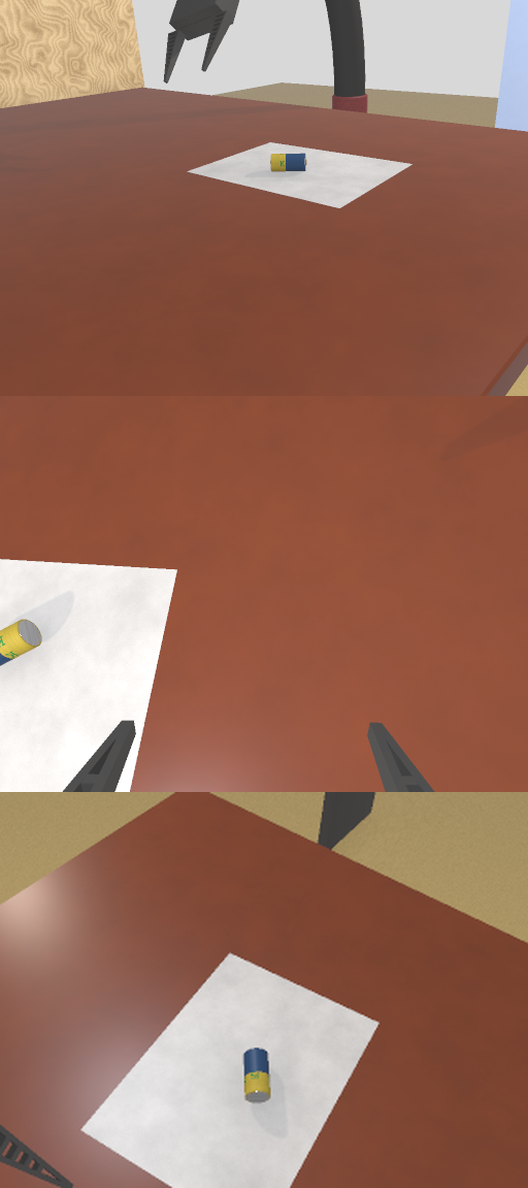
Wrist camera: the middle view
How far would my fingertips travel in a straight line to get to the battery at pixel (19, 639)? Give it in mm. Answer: It's 247 mm.
